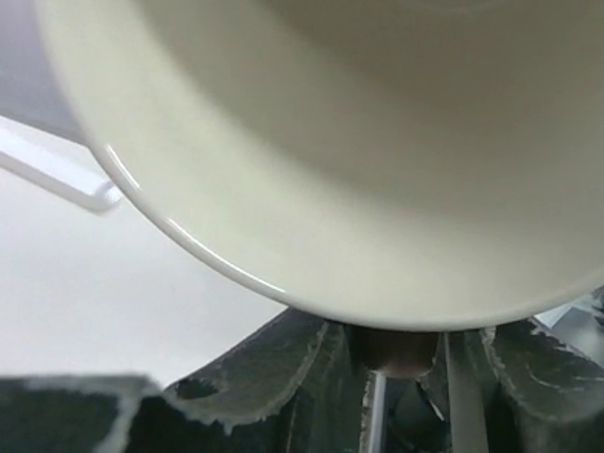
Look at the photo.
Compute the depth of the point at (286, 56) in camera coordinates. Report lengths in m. 0.120
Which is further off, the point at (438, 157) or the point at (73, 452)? point at (438, 157)
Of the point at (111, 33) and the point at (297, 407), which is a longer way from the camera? point at (111, 33)
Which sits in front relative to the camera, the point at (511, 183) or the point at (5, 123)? point at (511, 183)
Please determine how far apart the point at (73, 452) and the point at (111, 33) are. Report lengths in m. 0.070
